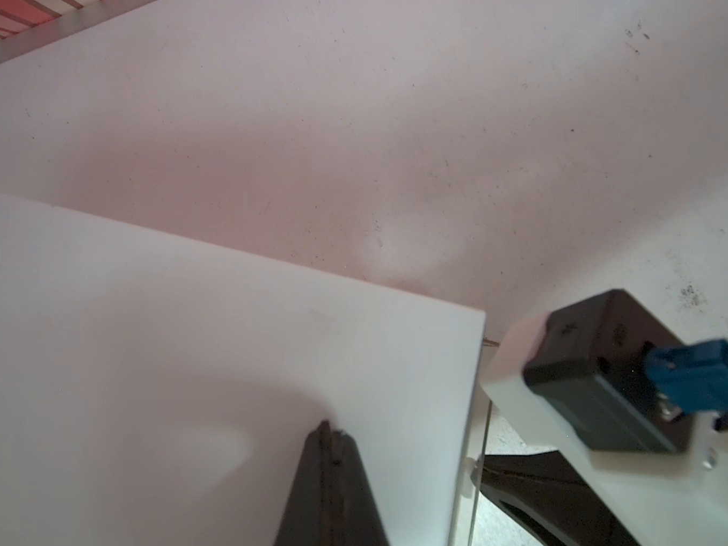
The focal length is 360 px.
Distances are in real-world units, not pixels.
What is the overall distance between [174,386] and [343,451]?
0.045 meters

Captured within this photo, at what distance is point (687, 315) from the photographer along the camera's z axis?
273 mm

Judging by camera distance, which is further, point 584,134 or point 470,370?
point 584,134

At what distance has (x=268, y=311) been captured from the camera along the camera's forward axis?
9.5cm

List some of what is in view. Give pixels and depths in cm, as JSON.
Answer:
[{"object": "drawer cabinet", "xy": [93, 353], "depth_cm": 8.8}]

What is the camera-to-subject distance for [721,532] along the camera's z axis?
10.3 centimetres

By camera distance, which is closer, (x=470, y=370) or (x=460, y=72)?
(x=470, y=370)

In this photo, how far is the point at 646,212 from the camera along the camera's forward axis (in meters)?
0.274

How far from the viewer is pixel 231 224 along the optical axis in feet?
0.769

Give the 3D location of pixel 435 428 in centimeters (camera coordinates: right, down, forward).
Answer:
(1.8, 3.8, 10.0)

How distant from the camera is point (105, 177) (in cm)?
22.8

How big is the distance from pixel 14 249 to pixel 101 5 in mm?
262

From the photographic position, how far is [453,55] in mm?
266

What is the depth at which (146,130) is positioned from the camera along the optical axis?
0.234m

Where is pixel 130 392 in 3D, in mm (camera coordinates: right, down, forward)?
(-60, 29, 88)

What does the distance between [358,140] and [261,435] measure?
204mm

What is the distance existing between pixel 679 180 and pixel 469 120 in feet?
0.518
